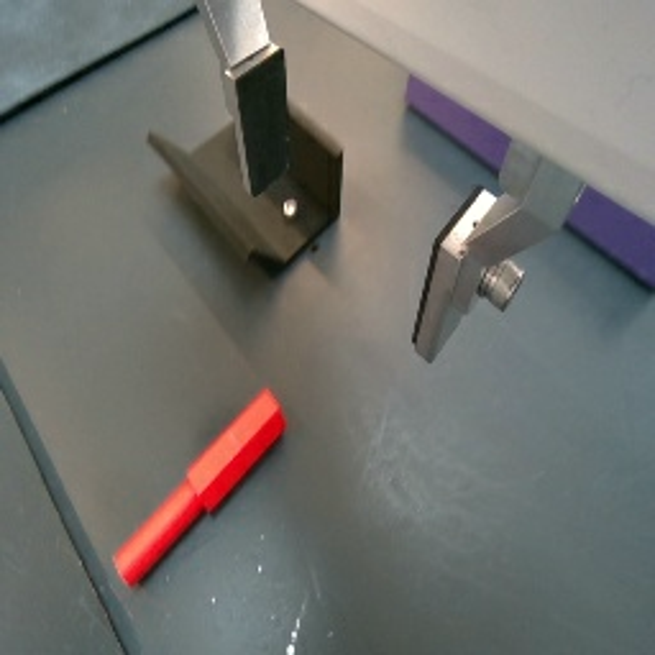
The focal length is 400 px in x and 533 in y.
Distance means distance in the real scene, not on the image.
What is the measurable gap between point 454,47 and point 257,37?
0.343 feet

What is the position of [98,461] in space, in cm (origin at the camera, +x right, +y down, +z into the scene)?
(-13.0, 5.9, 23.2)

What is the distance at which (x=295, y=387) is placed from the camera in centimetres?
25.2

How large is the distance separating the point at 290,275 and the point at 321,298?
27 millimetres

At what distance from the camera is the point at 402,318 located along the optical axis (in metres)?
0.27

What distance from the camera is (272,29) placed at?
0.42 metres

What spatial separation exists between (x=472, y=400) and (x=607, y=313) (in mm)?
117

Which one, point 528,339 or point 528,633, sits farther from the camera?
point 528,339

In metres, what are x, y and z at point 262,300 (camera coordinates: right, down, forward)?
(-0.040, -0.014, 0.279)

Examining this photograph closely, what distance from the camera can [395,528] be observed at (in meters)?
0.22

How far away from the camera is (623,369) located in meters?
0.26

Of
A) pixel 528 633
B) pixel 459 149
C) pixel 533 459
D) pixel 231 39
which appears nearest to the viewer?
pixel 231 39

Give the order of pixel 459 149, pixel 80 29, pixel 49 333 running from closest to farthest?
1. pixel 49 333
2. pixel 459 149
3. pixel 80 29

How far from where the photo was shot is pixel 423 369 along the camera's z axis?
258 mm

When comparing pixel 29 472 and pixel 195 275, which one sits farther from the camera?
pixel 195 275

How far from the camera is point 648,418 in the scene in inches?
9.67

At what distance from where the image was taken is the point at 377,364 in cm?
25.9

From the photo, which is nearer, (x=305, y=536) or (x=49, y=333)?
(x=305, y=536)

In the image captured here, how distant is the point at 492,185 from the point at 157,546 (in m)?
0.31

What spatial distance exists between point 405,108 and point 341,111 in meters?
0.06

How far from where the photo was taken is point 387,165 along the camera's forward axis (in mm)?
336

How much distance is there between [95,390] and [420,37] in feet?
0.82

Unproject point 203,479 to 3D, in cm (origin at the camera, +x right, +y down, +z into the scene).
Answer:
(-6.1, 6.0, 20.8)
